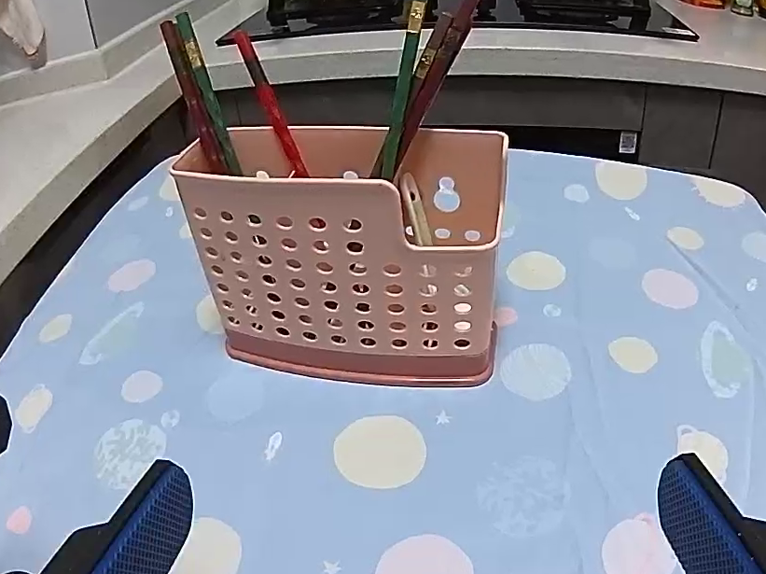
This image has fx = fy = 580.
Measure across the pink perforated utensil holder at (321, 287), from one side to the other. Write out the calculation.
Real span ~ 15.9 cm
Opposite edges: (331, 378), (340, 126)
Span in the image = sqrt((340 - 331)**2 + (378 - 126)**2) = 252 px
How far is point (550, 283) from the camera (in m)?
0.44
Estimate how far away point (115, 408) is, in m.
0.35
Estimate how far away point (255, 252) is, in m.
0.32
